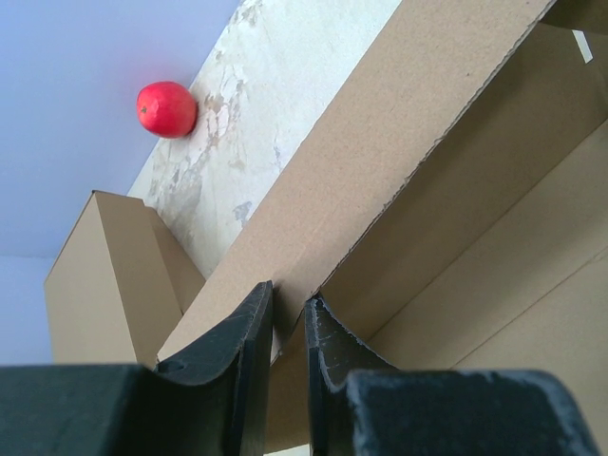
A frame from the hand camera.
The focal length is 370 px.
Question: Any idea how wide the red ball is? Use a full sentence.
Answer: The red ball measures 7.7 cm across.

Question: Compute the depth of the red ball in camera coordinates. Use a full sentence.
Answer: The camera depth at the red ball is 48.8 cm.

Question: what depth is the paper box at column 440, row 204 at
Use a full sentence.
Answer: The range from the camera to the paper box at column 440, row 204 is 22.5 cm.

